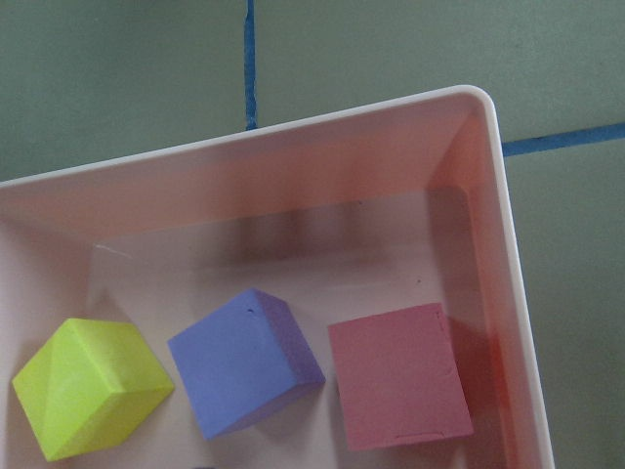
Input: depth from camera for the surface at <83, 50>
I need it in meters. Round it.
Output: 0.45
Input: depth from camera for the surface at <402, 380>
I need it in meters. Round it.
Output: 0.22
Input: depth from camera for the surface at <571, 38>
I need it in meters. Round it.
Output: 0.31
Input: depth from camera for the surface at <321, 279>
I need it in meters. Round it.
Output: 0.31
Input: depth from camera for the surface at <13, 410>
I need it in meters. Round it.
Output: 0.30
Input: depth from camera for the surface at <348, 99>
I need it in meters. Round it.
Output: 0.35
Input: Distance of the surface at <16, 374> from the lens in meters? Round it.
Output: 0.31
